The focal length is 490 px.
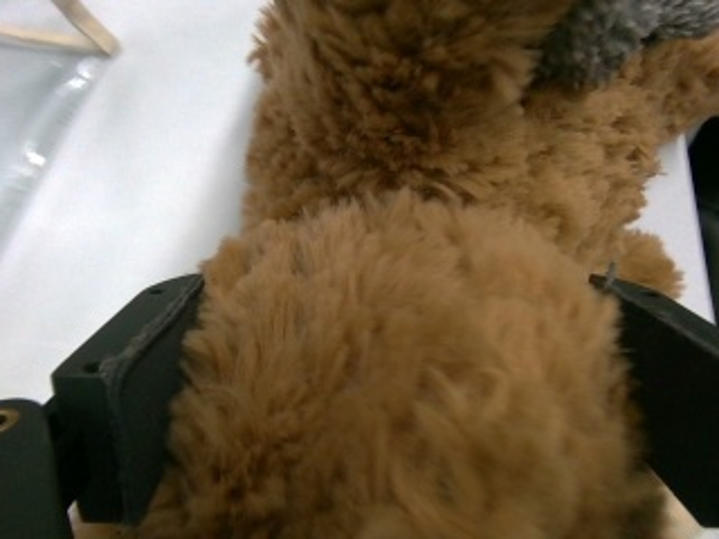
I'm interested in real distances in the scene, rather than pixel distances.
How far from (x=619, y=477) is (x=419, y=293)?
0.042m

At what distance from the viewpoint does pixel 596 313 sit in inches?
3.42

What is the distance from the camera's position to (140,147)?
229mm

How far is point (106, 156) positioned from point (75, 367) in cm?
19.2

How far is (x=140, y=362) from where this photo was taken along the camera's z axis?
6.9cm

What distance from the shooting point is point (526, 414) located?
0.069 meters

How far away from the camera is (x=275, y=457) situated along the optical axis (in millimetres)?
70

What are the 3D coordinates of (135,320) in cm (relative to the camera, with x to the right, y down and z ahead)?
(-3.6, 0.8, 7.7)

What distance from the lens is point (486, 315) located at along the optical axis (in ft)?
0.253

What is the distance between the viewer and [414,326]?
7.5 cm

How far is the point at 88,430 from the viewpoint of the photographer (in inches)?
2.53

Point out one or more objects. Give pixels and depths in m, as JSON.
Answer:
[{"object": "plush", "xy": [403, 380], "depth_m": 0.072}]

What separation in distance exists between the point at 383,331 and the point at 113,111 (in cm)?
22.2

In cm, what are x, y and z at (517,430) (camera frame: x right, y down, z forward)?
(2.2, 2.2, 6.7)

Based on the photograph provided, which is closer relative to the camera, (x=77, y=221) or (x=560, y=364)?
(x=560, y=364)

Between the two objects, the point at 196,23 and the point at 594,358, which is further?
the point at 196,23

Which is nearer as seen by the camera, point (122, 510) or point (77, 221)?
point (122, 510)
